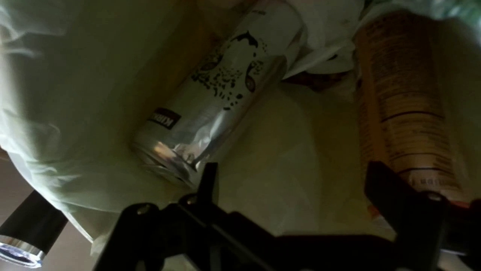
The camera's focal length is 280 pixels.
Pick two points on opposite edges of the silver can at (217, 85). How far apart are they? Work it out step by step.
True size ≈ 4.4 cm
Endpoints: (196, 69), (247, 109)
Size in pixels = sqrt((247 - 196)^2 + (109 - 69)^2) = 65 px
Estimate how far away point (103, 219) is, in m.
0.16
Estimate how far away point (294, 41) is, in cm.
21.7
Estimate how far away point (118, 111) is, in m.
0.16
